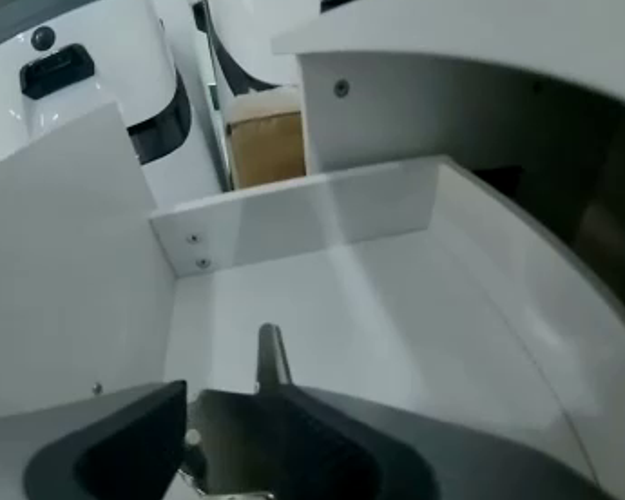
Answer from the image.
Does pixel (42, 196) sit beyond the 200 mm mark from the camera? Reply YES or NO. NO.
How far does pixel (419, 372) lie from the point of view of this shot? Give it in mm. Roughly 194 mm.
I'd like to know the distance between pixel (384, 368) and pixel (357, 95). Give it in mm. Roughly 219 mm.
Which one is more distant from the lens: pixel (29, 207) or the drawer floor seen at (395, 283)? The drawer floor seen at (395, 283).
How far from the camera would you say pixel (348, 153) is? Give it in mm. Roughly 252 mm.
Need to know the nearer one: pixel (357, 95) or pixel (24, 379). Pixel (24, 379).
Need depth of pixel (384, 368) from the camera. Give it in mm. Roughly 197 mm.
